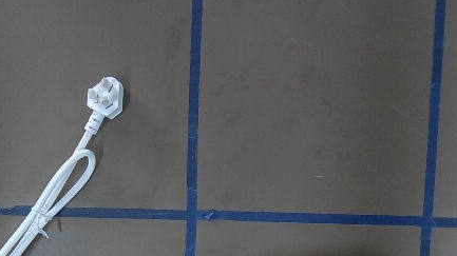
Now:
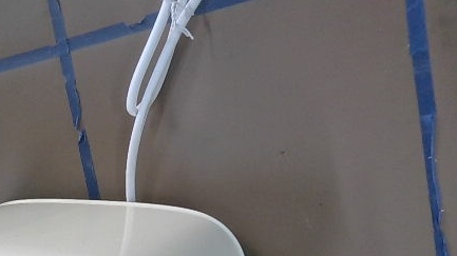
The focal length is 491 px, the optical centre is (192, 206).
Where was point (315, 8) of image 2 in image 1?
[132, 235]
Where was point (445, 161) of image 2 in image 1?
out of view
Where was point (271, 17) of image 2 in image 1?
[104, 232]
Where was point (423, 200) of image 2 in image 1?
out of view
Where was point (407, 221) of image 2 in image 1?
out of view
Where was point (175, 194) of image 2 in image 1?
out of view
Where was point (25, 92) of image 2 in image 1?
out of view
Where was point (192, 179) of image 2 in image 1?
out of view
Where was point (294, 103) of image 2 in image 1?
out of view
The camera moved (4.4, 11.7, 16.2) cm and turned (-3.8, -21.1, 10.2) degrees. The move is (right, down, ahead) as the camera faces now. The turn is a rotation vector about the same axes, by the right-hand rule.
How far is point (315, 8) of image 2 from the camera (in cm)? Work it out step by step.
Match in image 1: (132, 235)
Lens distortion: small
Corrected for the turn = (132, 235) rotated by (3.8, 21.1, -10.2) degrees = (318, 196)
Parallax in y = 196 - 8 = 188 px
Pixels from centre = 196 - 206 = -10 px
Depth = (focal length * move down - pixels from centre * move ahead) / parallax = (491 * 11.7 - (-10) * 16.2) / 188 = (5744.7 - (-162)) / 188 = 5906.7 / 188 = 31.4 cm
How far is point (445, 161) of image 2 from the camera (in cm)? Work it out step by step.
Match in image 1: out of view, so can't triangulate
Estimated depth ~ 30.6 cm
